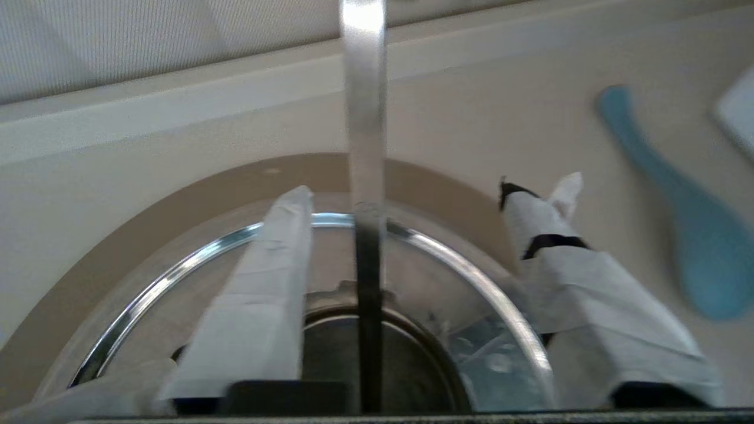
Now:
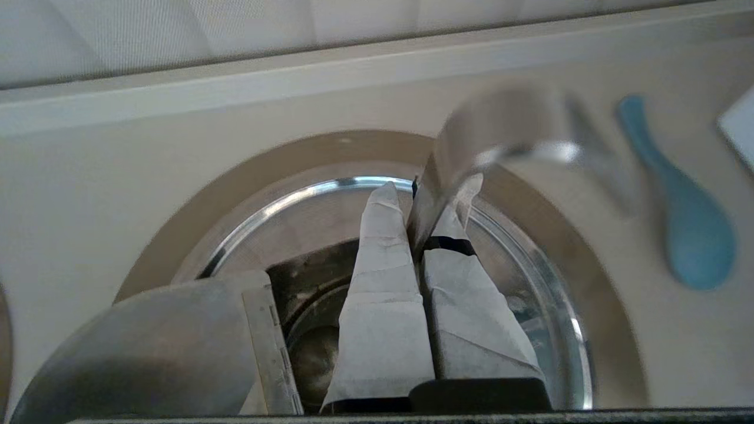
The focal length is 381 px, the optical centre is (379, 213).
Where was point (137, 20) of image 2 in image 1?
out of view
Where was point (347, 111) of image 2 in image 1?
[275, 132]
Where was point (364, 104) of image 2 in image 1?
[297, 122]
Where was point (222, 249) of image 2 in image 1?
[115, 333]
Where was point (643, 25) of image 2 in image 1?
[616, 2]
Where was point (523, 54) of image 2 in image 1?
[482, 46]
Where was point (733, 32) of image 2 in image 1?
[715, 5]
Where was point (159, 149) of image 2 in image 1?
[34, 202]
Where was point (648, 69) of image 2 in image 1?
[626, 54]
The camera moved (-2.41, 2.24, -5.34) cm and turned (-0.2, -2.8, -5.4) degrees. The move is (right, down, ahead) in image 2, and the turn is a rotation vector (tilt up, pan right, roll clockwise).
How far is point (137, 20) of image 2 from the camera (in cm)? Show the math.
Same point in image 1: out of view, so can't triangulate
Depth ≈ 25.6 cm
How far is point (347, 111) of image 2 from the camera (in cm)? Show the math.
Same point in image 1: (275, 132)
Lens distortion: small
Corrected for the turn = (275, 132) rotated by (0.2, 2.8, 5.4) degrees = (303, 123)
Shift in x = 303 − 347 = -44 px
Pixels from centre = 303 − 379 = -76 px
Depth = (focal length × move right − pixels from centre × move ahead) ÷ shift = (381 × (-2.41) − (-76) × (-5.34)) ÷ (-44) = (-918.21 − 405.84) ÷ (-44) = -1324.05 ÷ (-44) = 30.1 cm
